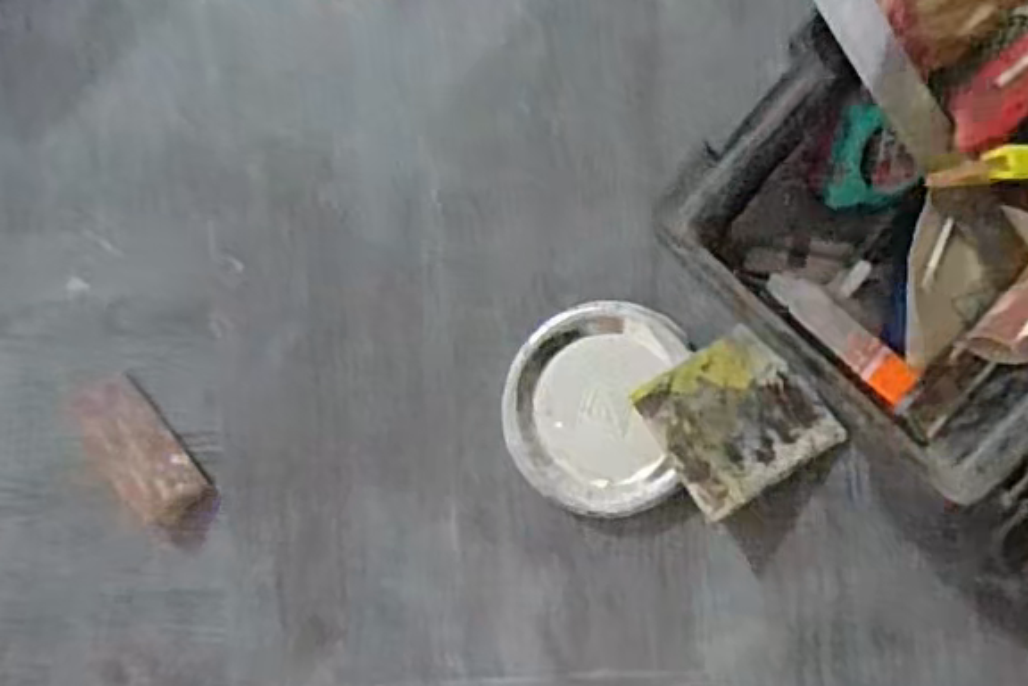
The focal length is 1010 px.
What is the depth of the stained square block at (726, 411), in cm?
59.5
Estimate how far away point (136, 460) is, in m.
0.645
